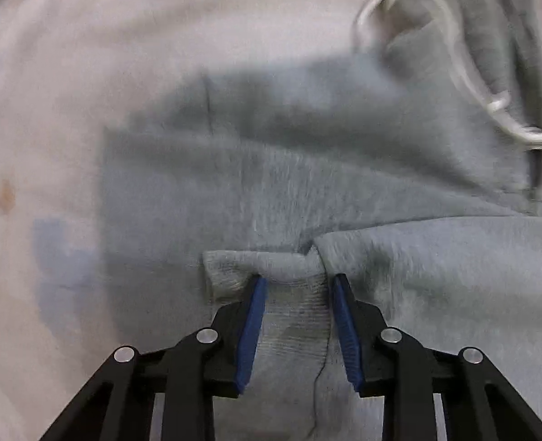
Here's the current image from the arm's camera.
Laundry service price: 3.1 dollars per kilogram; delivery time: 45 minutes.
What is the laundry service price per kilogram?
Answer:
3.1 dollars per kilogram
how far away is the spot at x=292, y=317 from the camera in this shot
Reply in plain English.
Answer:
From the viewpoint of this photo, the spot at x=292, y=317 is 13 centimetres away.
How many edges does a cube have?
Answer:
A cube has twelve edges.
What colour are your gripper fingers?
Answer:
Your gripper fingers are black.
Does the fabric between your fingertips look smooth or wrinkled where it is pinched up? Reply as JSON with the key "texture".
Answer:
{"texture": "wrinkled"}
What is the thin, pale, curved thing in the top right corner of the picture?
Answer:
A cord or cable
